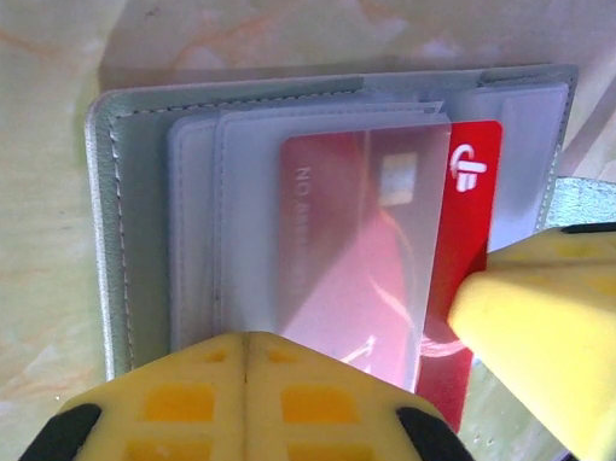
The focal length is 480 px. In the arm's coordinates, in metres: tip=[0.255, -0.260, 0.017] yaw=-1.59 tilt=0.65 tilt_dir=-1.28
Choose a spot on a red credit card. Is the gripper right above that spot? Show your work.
Red credit card: pixel (475, 140)
Where the gripper would land: (245, 327)
Offset right in the image ≈ 0.052 m
Offset up in the image ≈ 0.034 m
Image right, in the arm's axes = (cos(yaw), sin(yaw)) = (cos(-1.59), sin(-1.59)) = (-0.019, -1.000)
Image up, in the arm's axes = (-sin(yaw), cos(yaw)) = (1.000, -0.019)
Move = offset right · image right + offset up · image up = 0.052 · (-0.019, -1.000) + 0.034 · (1.000, -0.019) = (0.033, -0.053) m
New position = tip + move = (0.255, -0.260) + (0.033, -0.053) = (0.288, -0.313) m
Distance to move = √(0.033² + (-0.053)²) = 0.062 m
Lined up (within 0.02 m)? 0.062 ≥ 0.02, so no
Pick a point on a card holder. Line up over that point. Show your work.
Card holder: pixel (128, 122)
Where the gripper would land: (245, 327)
Offset right in the image ≈ -0.020 m
Offset up in the image ≈ 0.044 m
Image right, in the arm's axes = (cos(yaw), sin(yaw)) = (cos(-1.59), sin(-1.59)) = (-0.019, -1.000)
Image up, in the arm's axes = (-sin(yaw), cos(yaw)) = (1.000, -0.019)
Move = offset right · image right + offset up · image up = -0.020 · (-0.019, -1.000) + 0.044 · (1.000, -0.019) = (0.044, 0.019) m
New position = tip + move = (0.255, -0.260) + (0.044, 0.019) = (0.299, -0.241) m
Distance to move = √(0.044² + 0.019²) = 0.048 m
Lined up to begin with (within 0.02 m)? 0.048 ≥ 0.02, so no
